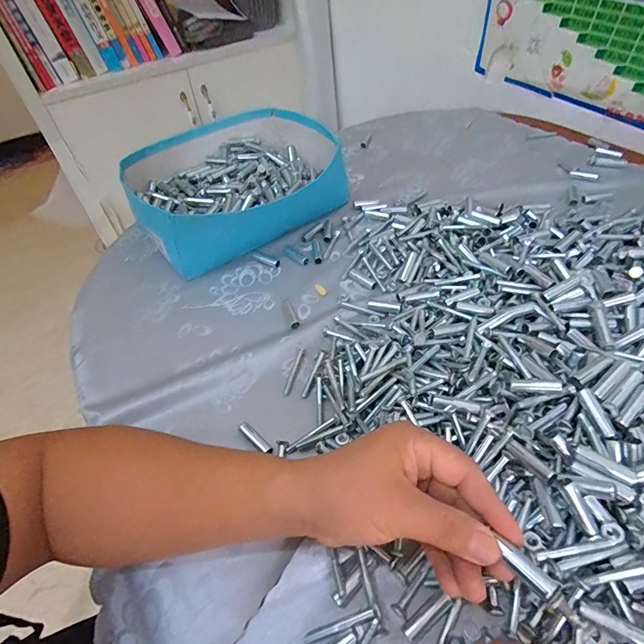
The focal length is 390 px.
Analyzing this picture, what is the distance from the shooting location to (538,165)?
2.107 ft

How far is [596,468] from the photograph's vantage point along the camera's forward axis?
28.7cm

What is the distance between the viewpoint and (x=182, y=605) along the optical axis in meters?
0.288

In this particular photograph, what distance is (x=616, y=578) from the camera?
25.8cm

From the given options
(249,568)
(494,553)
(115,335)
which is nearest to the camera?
(494,553)

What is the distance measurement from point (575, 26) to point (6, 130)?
102.80 inches

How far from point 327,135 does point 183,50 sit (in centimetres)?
69.4

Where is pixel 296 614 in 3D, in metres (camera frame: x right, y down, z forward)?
(-0.018, 0.206, 0.276)

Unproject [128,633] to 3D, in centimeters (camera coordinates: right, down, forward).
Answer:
(-14.5, 23.3, 29.4)

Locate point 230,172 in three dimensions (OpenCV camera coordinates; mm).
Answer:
(-141, -230, 606)

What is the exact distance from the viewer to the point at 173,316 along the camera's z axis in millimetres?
477

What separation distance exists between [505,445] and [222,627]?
9.81 inches

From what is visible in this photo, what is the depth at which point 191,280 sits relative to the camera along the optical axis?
0.526m

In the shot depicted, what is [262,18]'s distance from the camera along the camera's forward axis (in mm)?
1244

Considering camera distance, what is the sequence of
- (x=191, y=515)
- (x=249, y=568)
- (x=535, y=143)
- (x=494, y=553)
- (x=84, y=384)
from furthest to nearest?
(x=535, y=143), (x=84, y=384), (x=249, y=568), (x=191, y=515), (x=494, y=553)

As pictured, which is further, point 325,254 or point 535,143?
point 535,143

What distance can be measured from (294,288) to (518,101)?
65.3 centimetres

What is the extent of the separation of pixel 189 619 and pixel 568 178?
72.3 cm

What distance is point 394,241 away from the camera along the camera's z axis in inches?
20.91

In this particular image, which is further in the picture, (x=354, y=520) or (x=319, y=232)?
(x=319, y=232)

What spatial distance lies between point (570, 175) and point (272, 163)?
469 mm

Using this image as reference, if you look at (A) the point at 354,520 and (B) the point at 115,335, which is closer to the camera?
(A) the point at 354,520

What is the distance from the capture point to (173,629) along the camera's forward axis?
279 millimetres
